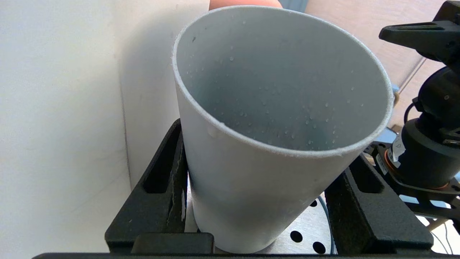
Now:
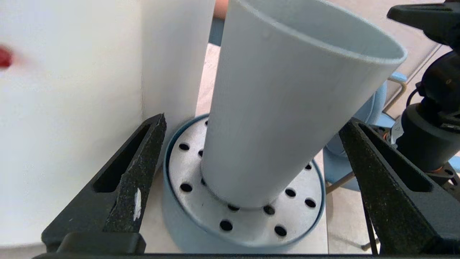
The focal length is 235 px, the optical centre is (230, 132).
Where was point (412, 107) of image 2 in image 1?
[411, 123]
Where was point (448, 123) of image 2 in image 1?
[450, 139]
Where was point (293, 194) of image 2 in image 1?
[299, 238]
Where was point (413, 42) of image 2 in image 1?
[401, 53]
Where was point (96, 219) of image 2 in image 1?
on the gripper
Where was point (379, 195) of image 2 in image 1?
on the gripper
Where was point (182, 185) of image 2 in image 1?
hidden
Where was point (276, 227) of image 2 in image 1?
out of view
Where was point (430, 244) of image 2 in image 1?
on the gripper
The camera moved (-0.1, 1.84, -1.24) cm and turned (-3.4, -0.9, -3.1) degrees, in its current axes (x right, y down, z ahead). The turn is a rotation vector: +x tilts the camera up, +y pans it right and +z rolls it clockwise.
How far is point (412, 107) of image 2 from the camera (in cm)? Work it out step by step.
Match in image 1: (411, 123)
Lens distortion: small
Without the rotation = (411, 123) rotated by (3.4, 0.9, 3.1) degrees = (418, 119)
Parallax in y = 119 - 107 = 12 px
Pixels from centre = 119 - 132 = -13 px
Depth = (focal length * move down - pixels from centre * move ahead) / parallax = (235 * 1.84 - (-13) * (-1.24)) / 12 = (432.4 - 16.12) / 12 = 416.28 / 12 = 34.7 cm
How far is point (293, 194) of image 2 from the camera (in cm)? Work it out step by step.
Match in image 1: (299, 238)
Lens distortion: small
Without the rotation = (299, 238) rotated by (3.4, 0.9, 3.1) degrees = (296, 226)
Parallax in y = 226 - 194 = 32 px
Pixels from centre = 226 - 132 = 94 px
Depth = (focal length * move down - pixels from centre * move ahead) / parallax = (235 * 1.84 - 94 * (-1.24)) / 32 = (432.4 - (-116.56)) / 32 = 548.96 / 32 = 17.2 cm
